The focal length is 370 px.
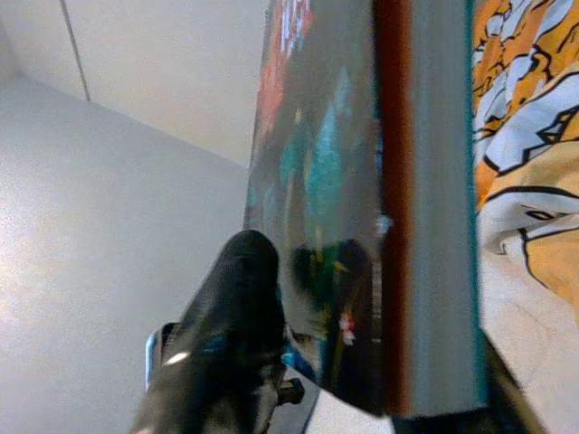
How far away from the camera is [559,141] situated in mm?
322

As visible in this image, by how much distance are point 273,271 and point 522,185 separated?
13.15 inches

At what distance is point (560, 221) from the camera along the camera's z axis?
1.013 ft

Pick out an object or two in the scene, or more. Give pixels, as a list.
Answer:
- cover (336,182)

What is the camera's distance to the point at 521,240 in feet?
1.12

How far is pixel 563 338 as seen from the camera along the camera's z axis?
31.5cm

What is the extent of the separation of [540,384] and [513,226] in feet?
0.47

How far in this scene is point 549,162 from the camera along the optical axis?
0.31 meters

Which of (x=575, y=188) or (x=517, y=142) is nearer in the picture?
(x=575, y=188)

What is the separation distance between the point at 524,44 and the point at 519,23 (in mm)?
109

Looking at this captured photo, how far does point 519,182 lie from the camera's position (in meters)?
0.33

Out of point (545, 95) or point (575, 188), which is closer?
point (575, 188)

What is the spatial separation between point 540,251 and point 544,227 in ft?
0.08

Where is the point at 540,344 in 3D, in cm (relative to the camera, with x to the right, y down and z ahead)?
(23.4, 11.8, 33.8)

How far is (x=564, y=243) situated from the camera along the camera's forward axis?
29.2 cm

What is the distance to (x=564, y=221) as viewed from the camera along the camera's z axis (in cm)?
30.5

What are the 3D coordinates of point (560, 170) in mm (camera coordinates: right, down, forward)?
(228, -39, 305)
